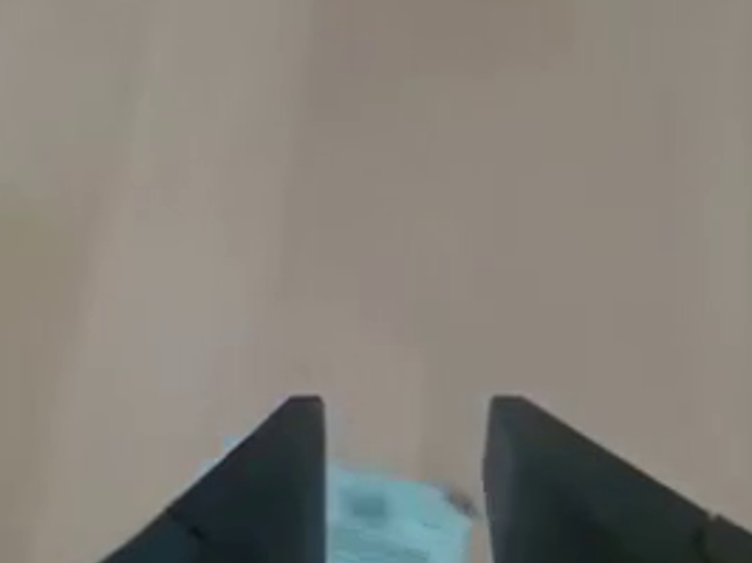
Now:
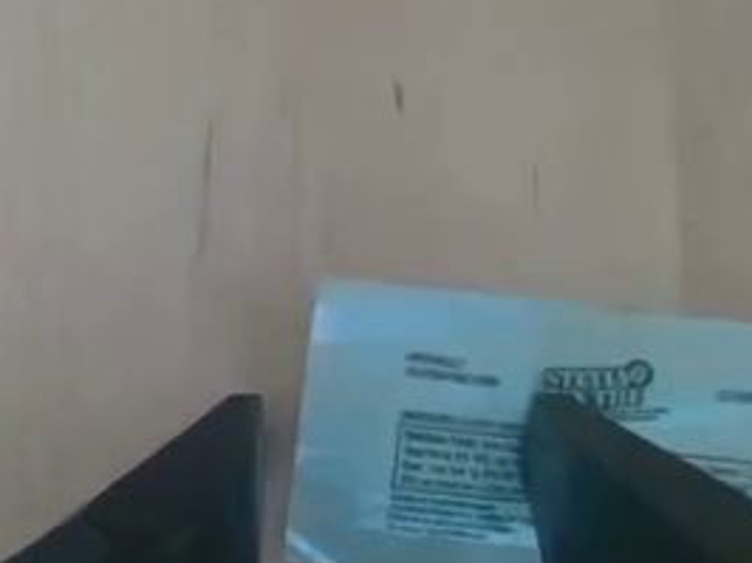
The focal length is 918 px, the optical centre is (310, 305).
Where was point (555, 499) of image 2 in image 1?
on the gripper
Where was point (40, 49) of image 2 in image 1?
[148, 321]
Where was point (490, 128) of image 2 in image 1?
[329, 392]
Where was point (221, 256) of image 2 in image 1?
[207, 422]
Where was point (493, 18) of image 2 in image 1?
[338, 348]
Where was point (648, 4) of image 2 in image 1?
[402, 355]
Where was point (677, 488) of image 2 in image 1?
on the gripper
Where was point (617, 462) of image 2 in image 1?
on the gripper
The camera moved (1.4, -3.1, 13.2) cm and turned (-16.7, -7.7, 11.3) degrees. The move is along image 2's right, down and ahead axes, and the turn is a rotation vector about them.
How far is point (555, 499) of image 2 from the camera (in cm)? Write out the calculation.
In image 1: it moves with the camera, so can't triangulate
Estimated depth ≈ 9.6 cm
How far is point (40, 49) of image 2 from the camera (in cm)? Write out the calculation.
In image 1: (148, 321)
Lens distortion: small
With the camera's turn undone = (148, 321) rotated by (16.7, 7.7, -11.3) degrees = (249, 71)
Disparity in x = 249 - 40 = 209 px
Pixels from centre = 249 - 310 = -61 px
Depth = (focal length × move right - pixels from centre × move ahead) / disparity = (918 × 1.4 - (-61) × 13.2) / 209 = (1285.2 - (-805.2)) / 209 = 2090.4 / 209 = 10.0 cm
